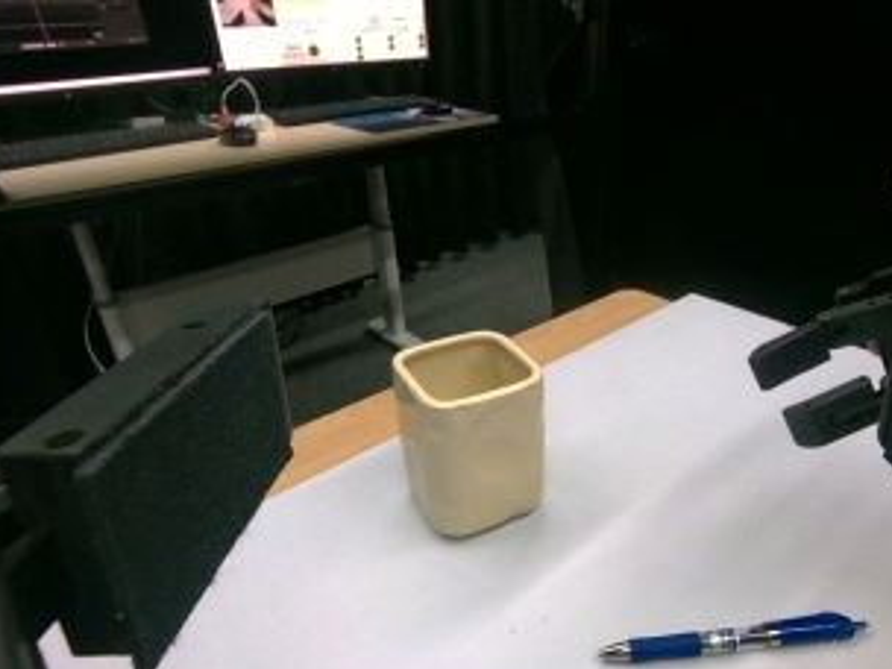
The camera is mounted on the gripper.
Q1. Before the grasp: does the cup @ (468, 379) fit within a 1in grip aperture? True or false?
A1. false

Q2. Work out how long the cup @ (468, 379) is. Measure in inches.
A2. 5.0

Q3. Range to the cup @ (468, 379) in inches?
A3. 17.7

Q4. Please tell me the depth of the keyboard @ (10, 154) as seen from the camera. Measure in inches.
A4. 44.5

